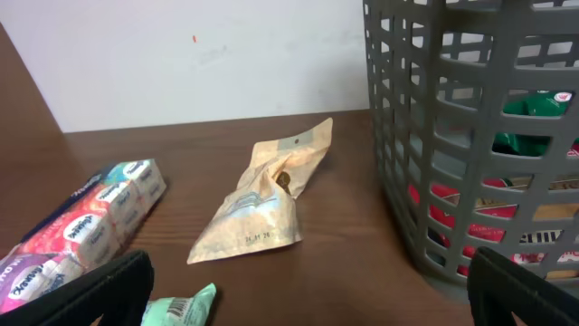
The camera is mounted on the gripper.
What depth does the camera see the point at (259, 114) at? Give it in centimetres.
63.9 centimeters
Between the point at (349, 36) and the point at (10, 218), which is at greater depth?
The point at (349, 36)
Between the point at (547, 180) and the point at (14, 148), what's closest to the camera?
The point at (547, 180)
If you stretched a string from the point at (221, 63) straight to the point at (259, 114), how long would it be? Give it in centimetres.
12.8 centimeters
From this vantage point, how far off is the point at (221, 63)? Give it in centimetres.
58.0 centimeters
